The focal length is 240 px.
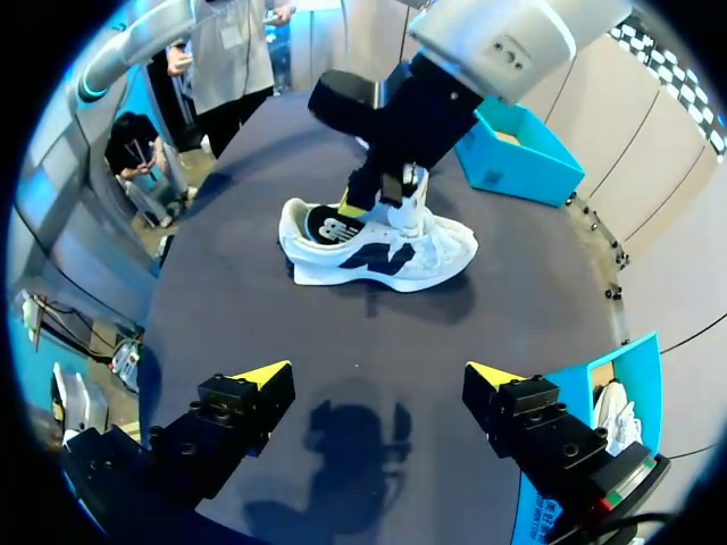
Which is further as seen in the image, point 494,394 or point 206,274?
point 206,274

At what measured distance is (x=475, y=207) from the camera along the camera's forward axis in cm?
45.5

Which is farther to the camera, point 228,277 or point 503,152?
point 503,152

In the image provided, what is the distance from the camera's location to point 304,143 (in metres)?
0.513

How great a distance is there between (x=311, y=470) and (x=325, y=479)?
0.071 feet

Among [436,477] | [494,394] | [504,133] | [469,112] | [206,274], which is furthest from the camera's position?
[504,133]

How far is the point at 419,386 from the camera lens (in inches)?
11.55

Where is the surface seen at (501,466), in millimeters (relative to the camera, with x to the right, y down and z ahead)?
(180, 277, 238)

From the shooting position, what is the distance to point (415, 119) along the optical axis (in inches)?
5.43

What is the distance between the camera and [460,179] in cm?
49.3

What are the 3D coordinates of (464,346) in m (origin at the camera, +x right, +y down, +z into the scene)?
(0.122, 0.098, 0.323)

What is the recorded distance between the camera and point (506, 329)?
13.36 inches

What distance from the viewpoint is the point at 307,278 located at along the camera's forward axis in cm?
33.6

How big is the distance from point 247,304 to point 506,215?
526mm

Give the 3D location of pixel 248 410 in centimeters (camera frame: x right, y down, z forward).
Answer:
(-4.3, 4.3, 6.1)

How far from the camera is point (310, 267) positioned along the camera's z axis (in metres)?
0.317

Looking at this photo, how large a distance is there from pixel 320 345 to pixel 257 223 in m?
0.255

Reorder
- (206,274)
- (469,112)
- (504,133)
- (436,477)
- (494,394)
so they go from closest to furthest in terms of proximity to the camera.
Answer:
1. (494,394)
2. (469,112)
3. (436,477)
4. (206,274)
5. (504,133)

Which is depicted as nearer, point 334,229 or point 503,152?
point 334,229

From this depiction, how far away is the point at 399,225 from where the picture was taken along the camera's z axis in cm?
27.0

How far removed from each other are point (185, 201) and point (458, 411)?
2.118 m

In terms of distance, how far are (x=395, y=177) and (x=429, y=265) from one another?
17.1 centimetres
